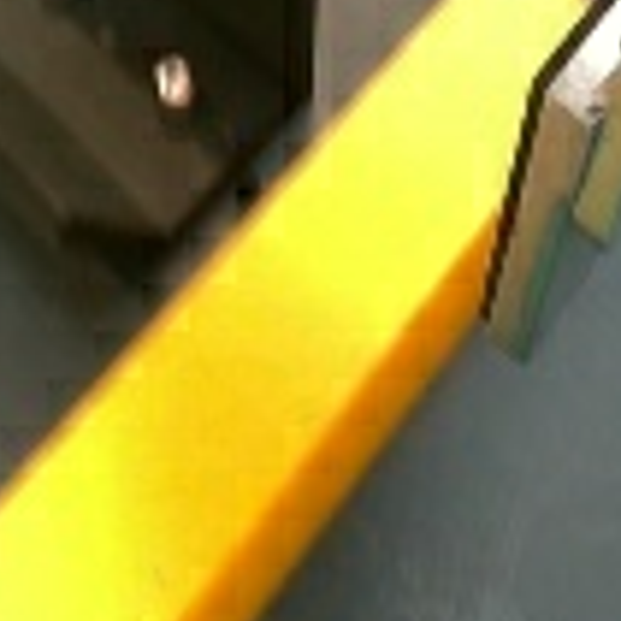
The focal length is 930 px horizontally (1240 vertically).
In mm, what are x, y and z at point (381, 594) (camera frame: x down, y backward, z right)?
(46, -203, 15)

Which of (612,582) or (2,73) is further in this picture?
(2,73)

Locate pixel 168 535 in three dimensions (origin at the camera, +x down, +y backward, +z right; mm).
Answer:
(31, -168, -26)

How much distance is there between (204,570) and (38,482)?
0.034 m

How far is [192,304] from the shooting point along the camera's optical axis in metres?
0.188

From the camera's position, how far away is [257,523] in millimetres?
170

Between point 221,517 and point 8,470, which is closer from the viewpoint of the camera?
point 221,517

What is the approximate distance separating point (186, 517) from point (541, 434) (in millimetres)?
93

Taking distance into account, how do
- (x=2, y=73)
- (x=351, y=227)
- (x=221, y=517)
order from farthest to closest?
(x=2, y=73)
(x=351, y=227)
(x=221, y=517)

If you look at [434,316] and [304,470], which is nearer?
[304,470]

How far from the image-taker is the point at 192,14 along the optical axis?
0.265 m

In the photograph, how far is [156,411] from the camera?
0.584ft

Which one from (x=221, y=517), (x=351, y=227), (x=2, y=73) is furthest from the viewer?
(x=2, y=73)

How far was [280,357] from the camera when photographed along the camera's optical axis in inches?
7.23

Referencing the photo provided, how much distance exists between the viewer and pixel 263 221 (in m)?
0.197

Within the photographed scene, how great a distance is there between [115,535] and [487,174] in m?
0.099

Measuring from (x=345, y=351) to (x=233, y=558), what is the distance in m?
0.039

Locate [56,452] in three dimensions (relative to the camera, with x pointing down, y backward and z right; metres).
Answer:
(0.020, -0.174, -0.048)

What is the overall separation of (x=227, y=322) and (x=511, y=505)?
0.074 meters

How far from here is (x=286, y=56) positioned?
0.809 ft

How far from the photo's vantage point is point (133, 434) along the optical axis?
0.577ft

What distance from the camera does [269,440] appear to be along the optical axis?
0.176 meters

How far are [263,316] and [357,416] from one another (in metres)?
0.025
